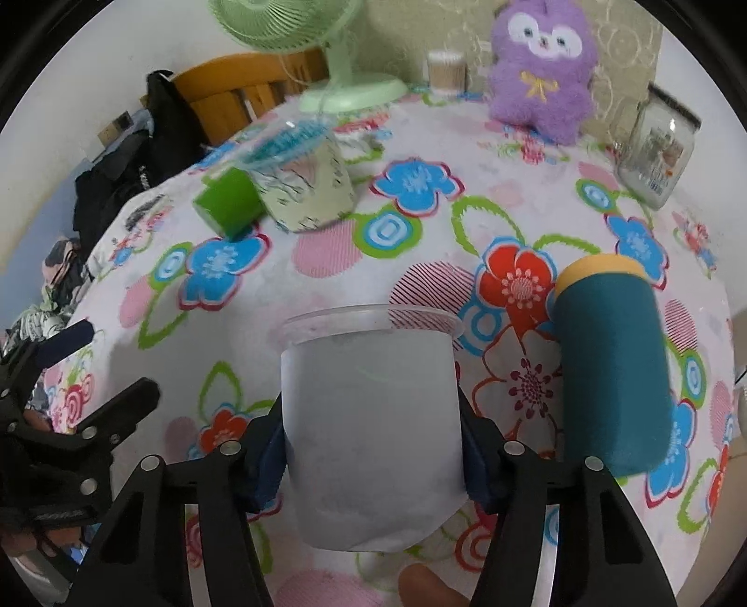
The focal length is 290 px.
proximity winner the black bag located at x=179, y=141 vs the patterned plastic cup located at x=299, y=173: the patterned plastic cup
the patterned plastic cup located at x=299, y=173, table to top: 2.9 inches
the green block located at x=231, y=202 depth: 7.5 inches
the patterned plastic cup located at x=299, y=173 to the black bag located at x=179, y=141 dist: 32.9 inches
